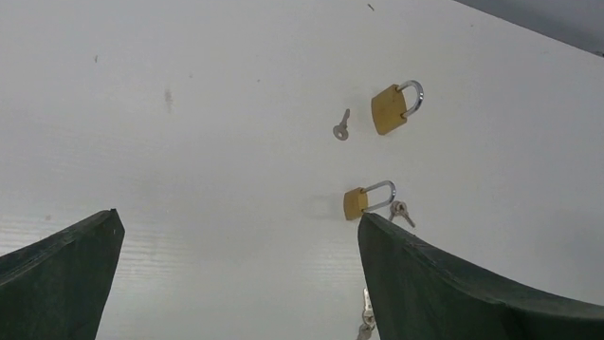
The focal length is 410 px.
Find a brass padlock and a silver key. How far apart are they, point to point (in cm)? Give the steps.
Brass padlock: pixel (389, 108), depth: about 47.1 cm
Silver key: pixel (397, 205), depth: about 46.7 cm
Offset across the image: about 11.1 cm
Depth offset = 47.1 - 46.7 = 0.4 cm
Straight-line distance = sqrt(offset across the image^2 + depth offset^2) = sqrt(11.1^2 + 0.4^2) = 11.1 cm
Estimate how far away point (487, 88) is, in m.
0.602
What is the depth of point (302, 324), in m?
0.384
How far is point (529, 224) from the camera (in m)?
0.551
